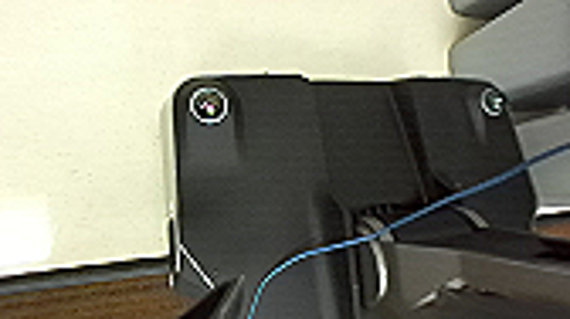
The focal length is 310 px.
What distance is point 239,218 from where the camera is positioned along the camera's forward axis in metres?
0.430

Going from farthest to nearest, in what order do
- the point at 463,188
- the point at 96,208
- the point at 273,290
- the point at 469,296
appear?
the point at 96,208, the point at 463,188, the point at 273,290, the point at 469,296

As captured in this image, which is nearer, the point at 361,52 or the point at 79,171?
the point at 79,171

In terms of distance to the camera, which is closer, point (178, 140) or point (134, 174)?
point (178, 140)

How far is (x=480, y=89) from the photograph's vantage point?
59.9 cm

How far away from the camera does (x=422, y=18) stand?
96.3cm

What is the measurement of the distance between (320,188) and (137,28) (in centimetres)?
58.3

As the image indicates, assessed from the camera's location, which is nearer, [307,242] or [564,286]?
[564,286]

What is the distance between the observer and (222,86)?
0.463 m

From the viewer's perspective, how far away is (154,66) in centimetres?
71.2

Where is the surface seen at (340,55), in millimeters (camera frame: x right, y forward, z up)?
(157, 865, 291)

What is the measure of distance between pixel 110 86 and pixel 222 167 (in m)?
0.421

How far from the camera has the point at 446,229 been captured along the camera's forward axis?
1.313 ft

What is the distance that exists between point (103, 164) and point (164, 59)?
0.275 metres

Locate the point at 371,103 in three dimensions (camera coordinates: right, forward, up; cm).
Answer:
(16.3, 58.0, 10.6)

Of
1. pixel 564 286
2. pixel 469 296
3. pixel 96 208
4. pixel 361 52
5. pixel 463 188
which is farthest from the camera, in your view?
pixel 361 52

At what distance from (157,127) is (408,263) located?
58.4 centimetres

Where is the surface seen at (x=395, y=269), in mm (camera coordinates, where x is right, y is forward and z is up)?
(130, 364, -131)

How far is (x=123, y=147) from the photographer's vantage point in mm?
677

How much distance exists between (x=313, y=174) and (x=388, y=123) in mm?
206

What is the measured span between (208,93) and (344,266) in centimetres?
30.9

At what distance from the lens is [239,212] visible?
432 millimetres

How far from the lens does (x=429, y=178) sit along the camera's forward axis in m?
0.529
